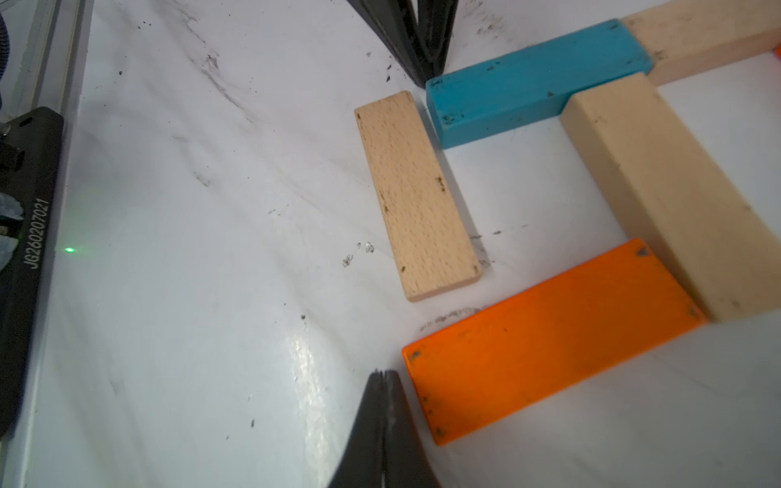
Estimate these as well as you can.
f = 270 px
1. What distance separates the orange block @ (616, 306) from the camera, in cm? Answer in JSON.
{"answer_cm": 8.6}
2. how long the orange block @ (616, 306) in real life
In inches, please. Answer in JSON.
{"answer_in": 3.5}
